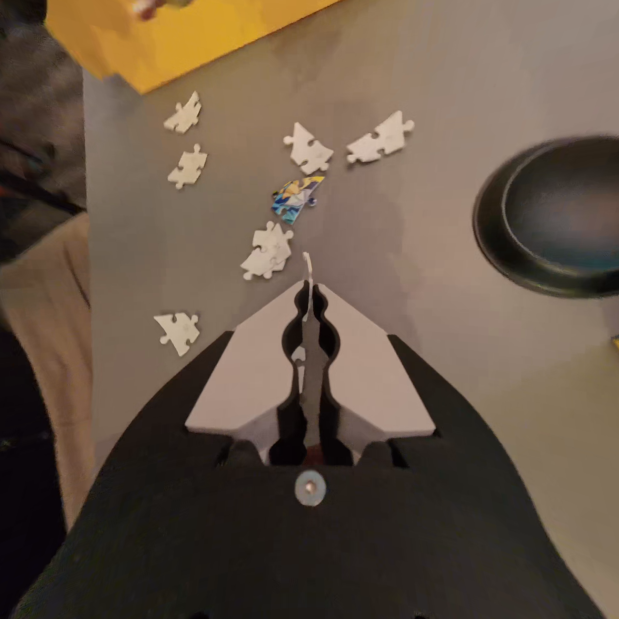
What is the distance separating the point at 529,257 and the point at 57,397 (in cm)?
37.8

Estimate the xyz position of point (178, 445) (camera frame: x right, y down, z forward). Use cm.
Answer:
(-3.0, 3.1, 6.0)

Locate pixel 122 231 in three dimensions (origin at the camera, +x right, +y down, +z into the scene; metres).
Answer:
(-0.171, -0.071, 0.238)

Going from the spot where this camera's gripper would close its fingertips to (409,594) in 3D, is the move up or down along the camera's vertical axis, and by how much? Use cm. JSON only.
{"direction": "down", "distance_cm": 5.7}

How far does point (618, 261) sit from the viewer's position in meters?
0.119

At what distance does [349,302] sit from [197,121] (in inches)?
8.45

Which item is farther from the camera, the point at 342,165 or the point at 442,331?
the point at 342,165

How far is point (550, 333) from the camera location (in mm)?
133

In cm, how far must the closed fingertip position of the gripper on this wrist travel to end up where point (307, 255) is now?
2.5

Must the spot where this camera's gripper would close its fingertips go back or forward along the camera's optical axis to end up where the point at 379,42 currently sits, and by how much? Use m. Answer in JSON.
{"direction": "forward", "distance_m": 0.039}

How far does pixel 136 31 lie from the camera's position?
0.209 meters

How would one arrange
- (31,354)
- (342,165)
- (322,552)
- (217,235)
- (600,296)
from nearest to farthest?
(322,552) → (600,296) → (342,165) → (217,235) → (31,354)

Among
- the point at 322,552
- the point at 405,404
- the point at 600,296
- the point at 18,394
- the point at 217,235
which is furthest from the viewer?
the point at 18,394

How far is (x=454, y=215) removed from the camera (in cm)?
15.7

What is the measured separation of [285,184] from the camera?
0.196 meters

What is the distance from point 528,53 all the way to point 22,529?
0.485 metres

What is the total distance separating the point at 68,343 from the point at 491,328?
1.187 ft

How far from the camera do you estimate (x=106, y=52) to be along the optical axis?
220 mm

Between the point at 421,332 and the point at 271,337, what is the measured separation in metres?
0.098

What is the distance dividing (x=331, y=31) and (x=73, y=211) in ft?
2.345

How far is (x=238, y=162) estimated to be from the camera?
212 millimetres

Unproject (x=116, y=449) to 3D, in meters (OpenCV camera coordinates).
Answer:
(-0.044, 0.032, 0.059)

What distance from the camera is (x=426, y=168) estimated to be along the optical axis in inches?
6.55

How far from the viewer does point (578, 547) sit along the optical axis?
4.58 inches

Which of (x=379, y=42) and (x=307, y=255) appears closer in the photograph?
(x=307, y=255)

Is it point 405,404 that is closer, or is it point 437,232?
point 405,404

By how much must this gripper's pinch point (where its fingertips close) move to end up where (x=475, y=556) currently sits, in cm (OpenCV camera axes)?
(2.6, 5.5, -11.1)
